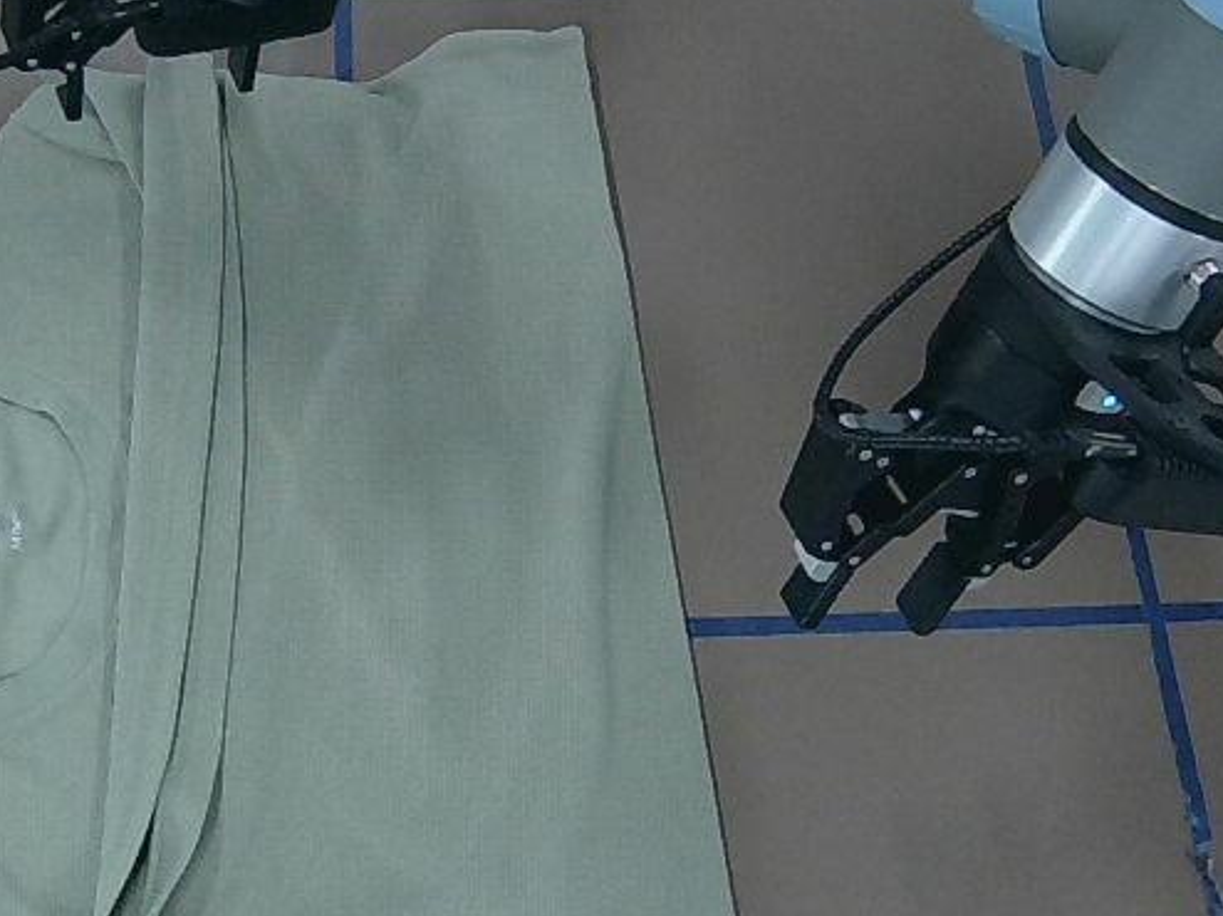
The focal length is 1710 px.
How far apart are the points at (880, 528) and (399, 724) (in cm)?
26.0
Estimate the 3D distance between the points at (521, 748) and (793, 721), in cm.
13.8
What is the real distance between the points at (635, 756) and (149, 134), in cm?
41.9
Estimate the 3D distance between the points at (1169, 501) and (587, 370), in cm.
36.1
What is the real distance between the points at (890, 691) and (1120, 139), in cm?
34.8
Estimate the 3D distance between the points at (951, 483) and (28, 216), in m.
0.52
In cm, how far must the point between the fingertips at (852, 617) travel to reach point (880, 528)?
7.2
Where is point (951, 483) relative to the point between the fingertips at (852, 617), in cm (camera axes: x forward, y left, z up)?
-7.4, -2.1, 6.0
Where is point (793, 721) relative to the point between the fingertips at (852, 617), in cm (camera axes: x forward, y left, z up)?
10.4, 0.5, -6.3
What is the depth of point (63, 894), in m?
0.78
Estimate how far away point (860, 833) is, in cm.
80.8
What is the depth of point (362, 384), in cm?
87.9
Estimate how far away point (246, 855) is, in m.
0.78
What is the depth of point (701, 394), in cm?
89.7
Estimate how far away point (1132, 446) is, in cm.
55.2
